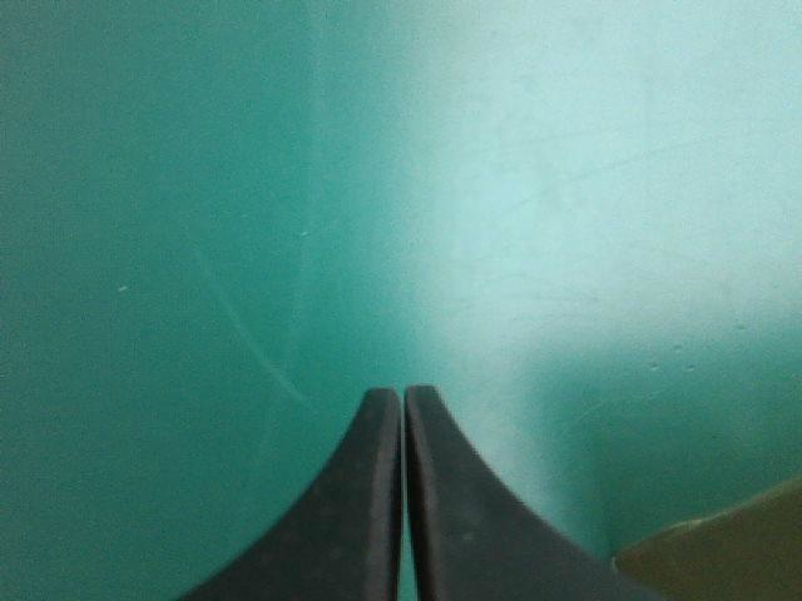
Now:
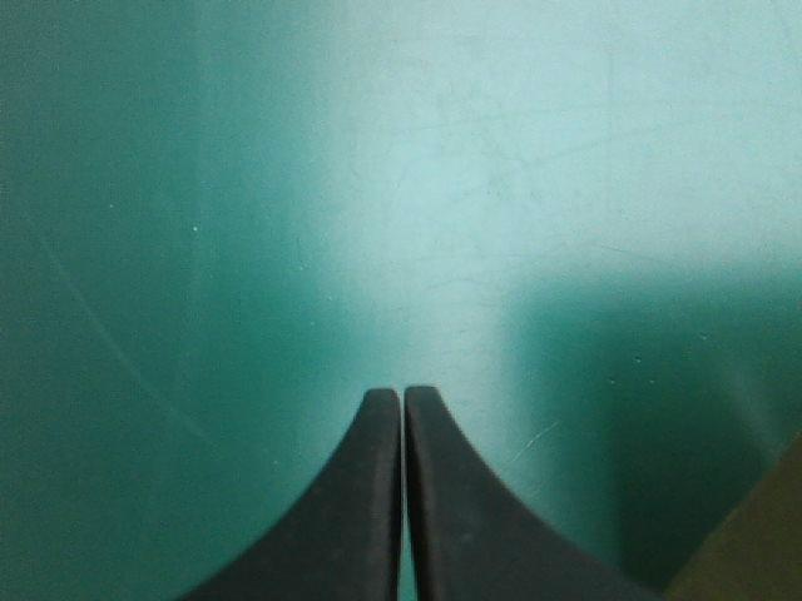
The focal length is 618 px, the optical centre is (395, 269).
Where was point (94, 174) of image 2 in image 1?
[230, 191]
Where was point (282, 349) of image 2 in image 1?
[367, 329]
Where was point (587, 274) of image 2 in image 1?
[629, 272]
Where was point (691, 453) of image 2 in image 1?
[736, 437]
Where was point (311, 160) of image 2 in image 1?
[392, 178]
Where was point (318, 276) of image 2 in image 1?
[397, 270]
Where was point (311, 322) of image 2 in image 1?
[390, 308]
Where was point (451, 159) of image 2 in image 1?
[507, 175]
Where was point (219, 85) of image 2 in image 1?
[322, 122]
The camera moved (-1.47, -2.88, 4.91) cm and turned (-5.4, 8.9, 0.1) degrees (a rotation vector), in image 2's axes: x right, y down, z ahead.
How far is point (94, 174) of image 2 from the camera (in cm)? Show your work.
In image 1: (230, 191)
Lens distortion: small
Without the rotation = (230, 191) rotated by (5.4, -8.9, -0.1) degrees = (118, 125)
Shift in y = 125 − 174 = -49 px
Pixels from centre = 125 − 269 = -144 px
Depth = (focal length × move down − pixels from centre × move ahead) ÷ shift = (618 × (-2.88) − (-144) × 4.91) ÷ (-49) = (-1779.84 − (-707.04)) ÷ (-49) = -1072.8 ÷ (-49) = 21.9 cm
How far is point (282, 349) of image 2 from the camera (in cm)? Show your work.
In image 1: (367, 329)
Lens distortion: small
Without the rotation = (367, 329) rotated by (5.4, -8.9, -0.1) degrees = (270, 271)
Shift in y = 271 − 349 = -78 px
Pixels from centre = 271 − 269 = 2 px
Depth = (focal length × move down − pixels from centre × move ahead) ÷ shift = (618 × (-2.88) − 2 × 4.91) ÷ (-78) = (-1779.84 − 9.82) ÷ (-78) = -1789.66 ÷ (-78) = 22.9 cm
